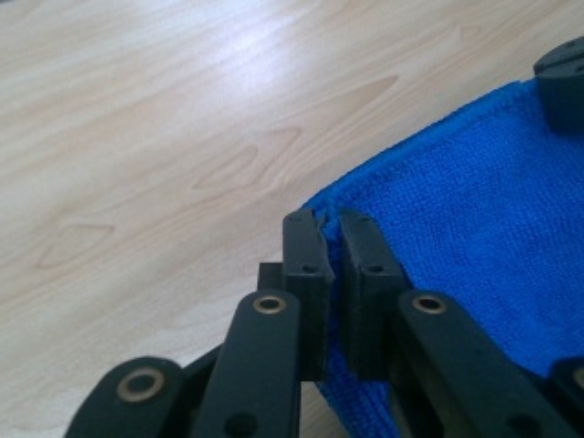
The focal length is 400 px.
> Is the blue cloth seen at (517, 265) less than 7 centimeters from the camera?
no
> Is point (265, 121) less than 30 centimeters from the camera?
yes
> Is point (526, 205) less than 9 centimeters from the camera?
no
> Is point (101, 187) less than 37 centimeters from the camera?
yes
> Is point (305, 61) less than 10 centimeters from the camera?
no
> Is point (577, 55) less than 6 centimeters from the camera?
no
